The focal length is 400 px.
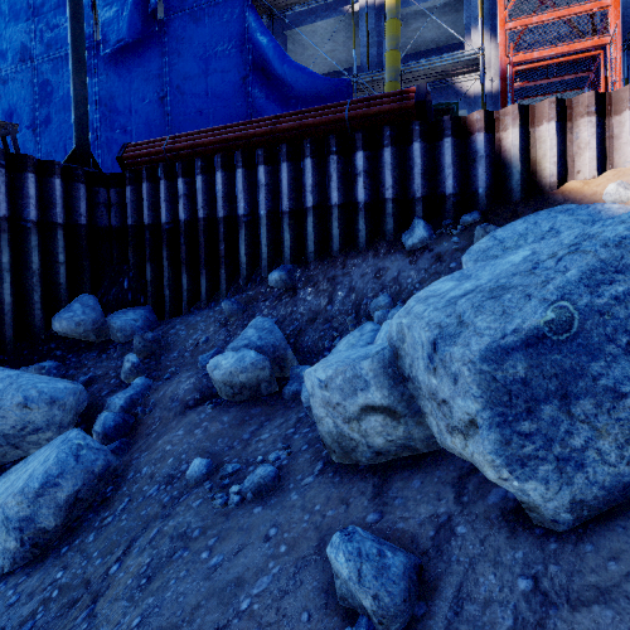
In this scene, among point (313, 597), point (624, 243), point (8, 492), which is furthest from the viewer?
point (8, 492)

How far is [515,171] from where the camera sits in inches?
225

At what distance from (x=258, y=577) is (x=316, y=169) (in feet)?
21.0

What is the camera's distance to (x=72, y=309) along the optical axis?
8123 millimetres

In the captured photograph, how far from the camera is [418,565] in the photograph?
1.76 m

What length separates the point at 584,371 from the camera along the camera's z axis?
152 centimetres

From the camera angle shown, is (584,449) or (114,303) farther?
(114,303)

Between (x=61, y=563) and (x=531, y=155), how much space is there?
23.6 ft

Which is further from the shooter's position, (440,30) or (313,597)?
(440,30)

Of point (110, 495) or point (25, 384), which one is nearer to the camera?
point (110, 495)

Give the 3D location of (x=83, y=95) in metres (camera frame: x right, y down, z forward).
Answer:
(-5.41, -5.21, 9.55)

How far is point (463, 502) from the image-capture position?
197cm

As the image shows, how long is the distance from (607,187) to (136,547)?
6122mm

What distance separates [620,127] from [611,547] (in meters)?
6.02

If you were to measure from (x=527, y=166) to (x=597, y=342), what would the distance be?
528cm

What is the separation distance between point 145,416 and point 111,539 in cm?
215

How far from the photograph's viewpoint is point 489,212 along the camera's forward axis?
587 centimetres

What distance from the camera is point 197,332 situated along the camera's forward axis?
738 centimetres

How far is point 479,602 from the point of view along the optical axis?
152 centimetres

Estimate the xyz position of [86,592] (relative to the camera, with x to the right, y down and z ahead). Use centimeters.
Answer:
(-156, 190, 311)

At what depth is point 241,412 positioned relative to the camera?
14.8ft

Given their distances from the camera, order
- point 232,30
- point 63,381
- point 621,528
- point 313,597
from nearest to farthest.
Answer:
1. point 621,528
2. point 313,597
3. point 63,381
4. point 232,30

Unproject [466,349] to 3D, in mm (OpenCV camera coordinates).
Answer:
(618, 135, 1601)
